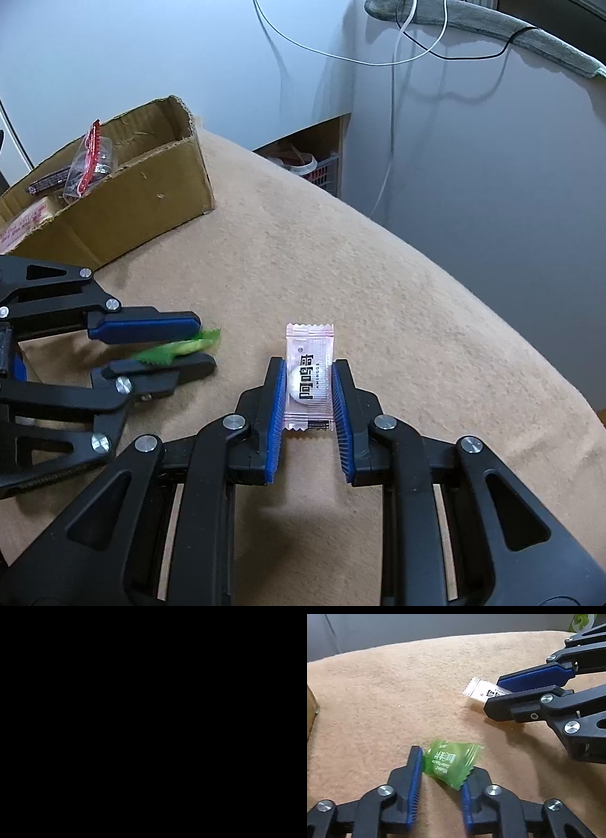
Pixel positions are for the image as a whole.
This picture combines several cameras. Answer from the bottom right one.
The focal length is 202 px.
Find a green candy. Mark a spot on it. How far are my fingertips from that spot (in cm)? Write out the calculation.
Where the fingertips would meet: pixel (439, 753), depth: about 13.1 cm
Green candy: pixel (451, 763), depth: about 10.6 cm
Forward = object depth - fingertip depth = 10.6 - 13.1 = -2.5 cm
Right of the fingertips: about 0.7 cm
Down from the fingertips: about -0.1 cm
Distance = sqrt(forward^2 + right^2 + down^2) = sqrt((-2.5)^2 + 0.7^2 + (-0.1)^2) = 2.6 cm
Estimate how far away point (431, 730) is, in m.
0.138
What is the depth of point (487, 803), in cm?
7.5
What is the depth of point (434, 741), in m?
0.123
